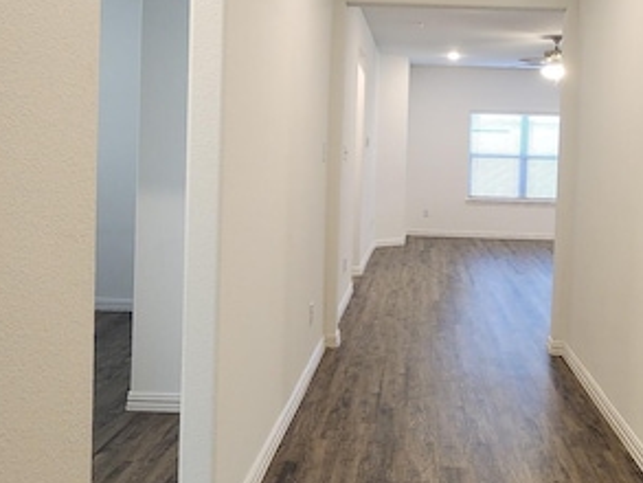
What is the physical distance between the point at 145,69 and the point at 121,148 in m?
2.40

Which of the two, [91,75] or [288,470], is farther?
[288,470]

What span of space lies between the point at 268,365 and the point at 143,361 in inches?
37.3

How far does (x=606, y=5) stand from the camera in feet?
12.2

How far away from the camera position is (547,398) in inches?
153

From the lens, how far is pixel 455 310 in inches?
238

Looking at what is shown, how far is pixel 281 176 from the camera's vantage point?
10.0ft

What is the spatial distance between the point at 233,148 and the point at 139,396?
1.87 m

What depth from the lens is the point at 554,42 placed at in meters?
7.57

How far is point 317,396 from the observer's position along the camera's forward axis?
3.93 m

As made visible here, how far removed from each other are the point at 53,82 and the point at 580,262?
12.2ft

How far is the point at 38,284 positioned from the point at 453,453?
7.85 feet

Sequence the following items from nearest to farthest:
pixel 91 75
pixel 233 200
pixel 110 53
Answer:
pixel 91 75, pixel 233 200, pixel 110 53

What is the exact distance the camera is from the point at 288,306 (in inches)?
134

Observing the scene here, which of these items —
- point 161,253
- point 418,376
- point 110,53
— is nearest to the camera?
point 161,253

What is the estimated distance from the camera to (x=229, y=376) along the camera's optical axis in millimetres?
2370

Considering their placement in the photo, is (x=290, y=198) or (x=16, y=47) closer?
(x=16, y=47)

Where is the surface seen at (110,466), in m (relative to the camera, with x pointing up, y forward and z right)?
(-0.86, 3.09, -0.80)

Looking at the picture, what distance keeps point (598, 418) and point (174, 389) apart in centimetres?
205

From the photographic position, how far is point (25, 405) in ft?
3.82

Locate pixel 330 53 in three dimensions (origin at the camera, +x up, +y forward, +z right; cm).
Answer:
(116, 452, 6)

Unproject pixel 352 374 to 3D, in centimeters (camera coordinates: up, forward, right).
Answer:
(-75, 432, 19)

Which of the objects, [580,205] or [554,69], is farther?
[554,69]
